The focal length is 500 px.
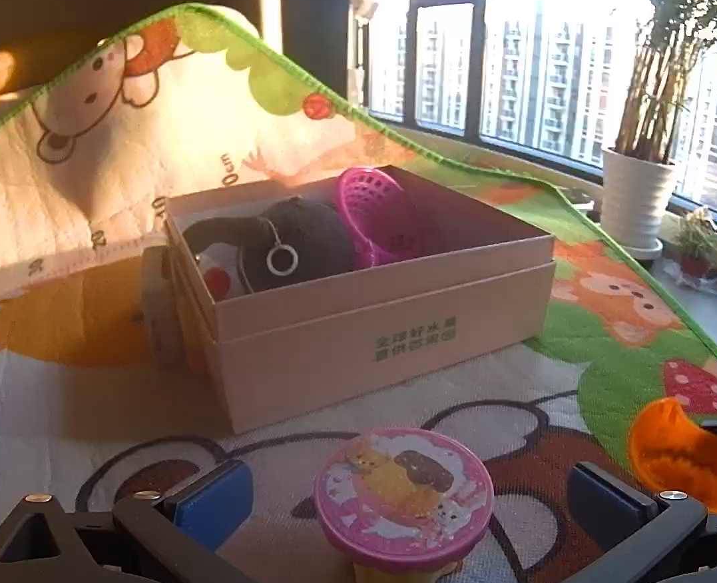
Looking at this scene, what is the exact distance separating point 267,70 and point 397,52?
10.124ft

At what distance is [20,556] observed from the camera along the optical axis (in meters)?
0.065

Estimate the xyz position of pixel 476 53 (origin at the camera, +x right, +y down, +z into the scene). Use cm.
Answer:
(66.0, -142.9, 266.2)

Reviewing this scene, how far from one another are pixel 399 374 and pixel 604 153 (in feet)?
5.845

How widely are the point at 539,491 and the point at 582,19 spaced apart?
2638 millimetres

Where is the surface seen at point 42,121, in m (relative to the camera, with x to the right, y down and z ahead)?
(-0.460, -0.256, 0.586)

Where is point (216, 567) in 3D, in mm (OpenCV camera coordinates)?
(-23, 42, 67)

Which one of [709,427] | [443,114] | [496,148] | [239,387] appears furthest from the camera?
[443,114]

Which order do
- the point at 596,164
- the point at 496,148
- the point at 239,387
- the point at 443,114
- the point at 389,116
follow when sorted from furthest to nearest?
the point at 389,116 → the point at 443,114 → the point at 496,148 → the point at 596,164 → the point at 239,387

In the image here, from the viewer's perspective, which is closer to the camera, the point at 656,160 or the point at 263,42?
the point at 263,42

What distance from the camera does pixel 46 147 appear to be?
23.40 inches

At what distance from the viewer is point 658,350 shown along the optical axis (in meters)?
0.283

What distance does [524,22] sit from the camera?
239.2 centimetres

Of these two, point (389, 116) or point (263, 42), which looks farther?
point (389, 116)

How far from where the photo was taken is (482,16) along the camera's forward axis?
8.298ft

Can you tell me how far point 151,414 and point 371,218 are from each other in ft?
0.681

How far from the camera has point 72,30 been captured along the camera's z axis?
0.971m

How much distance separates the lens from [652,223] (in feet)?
5.404

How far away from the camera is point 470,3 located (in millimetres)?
2552

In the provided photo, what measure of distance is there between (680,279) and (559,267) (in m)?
1.586

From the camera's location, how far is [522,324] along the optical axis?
28.6 cm

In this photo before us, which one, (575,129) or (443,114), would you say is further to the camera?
(443,114)

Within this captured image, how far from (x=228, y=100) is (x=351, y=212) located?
38.3cm
